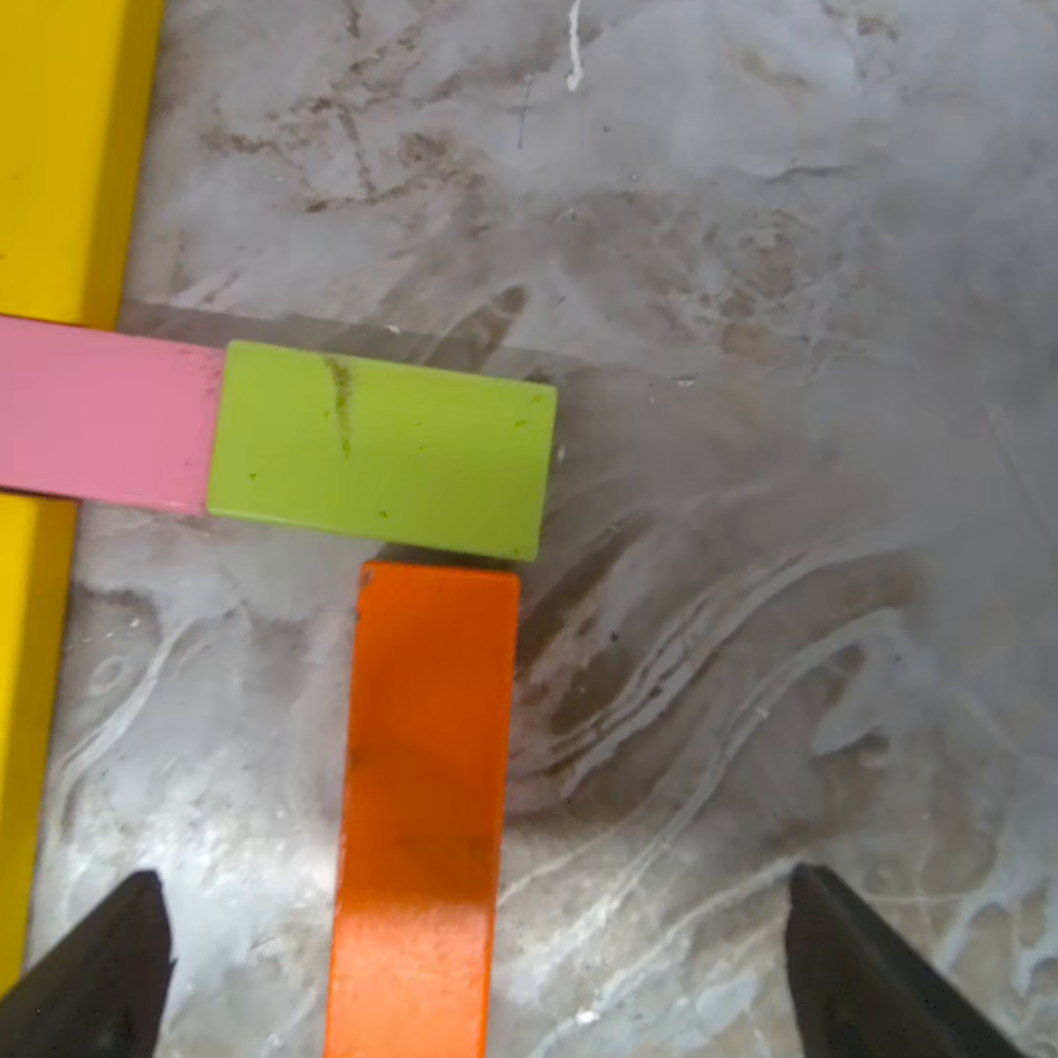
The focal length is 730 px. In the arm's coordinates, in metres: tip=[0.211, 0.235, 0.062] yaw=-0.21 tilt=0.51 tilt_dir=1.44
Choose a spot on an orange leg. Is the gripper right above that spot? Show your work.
Orange leg: pixel (426, 826)
Where the gripper would land: (495, 811)
Offset right in the image ≈ -0.013 m
Offset up in the image ≈ -0.004 m
Image right, in the arm's axes = (cos(yaw), sin(yaw)) = (cos(-0.21), sin(-0.21)) = (0.978, -0.208)
Image up, in the arm's axes = (-sin(yaw), cos(yaw)) = (0.208, 0.978)
Move = offset right × image right + offset up × image up = -0.013 × (0.978, -0.208) + (-0.004) × (0.208, 0.978) = (-0.014, -0.001) m
Goal = tip + move = (0.211, 0.235) + (-0.014, -0.001) = (0.197, 0.234) m
Distance to move = √((-0.014)² + (-0.001)²) = 0.014 m
Lined up (within 0.02 m)? 0.014 < 0.02, so yes
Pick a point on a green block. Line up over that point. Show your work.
Green block: pixel (380, 452)
Where the gripper would land: (495, 811)
Offset right in the image ≈ -0.021 m
Offset up in the image ≈ 0.059 m
Image right, in the arm's axes = (cos(yaw), sin(yaw)) = (cos(-0.21), sin(-0.21)) = (0.978, -0.208)
Image up, in the arm's axes = (-sin(yaw), cos(yaw)) = (0.208, 0.978)
Move = offset right × image right + offset up × image up = -0.021 × (0.978, -0.208) + 0.059 × (0.208, 0.978) = (-0.008, 0.062) m
Goal = tip + move = (0.211, 0.235) + (-0.008, 0.062) = (0.203, 0.297) m
Distance to move = √((-0.008)² + 0.062²) = 0.063 m
Lined up to begin with (within 0.02 m)? 0.063 ≥ 0.02, so no
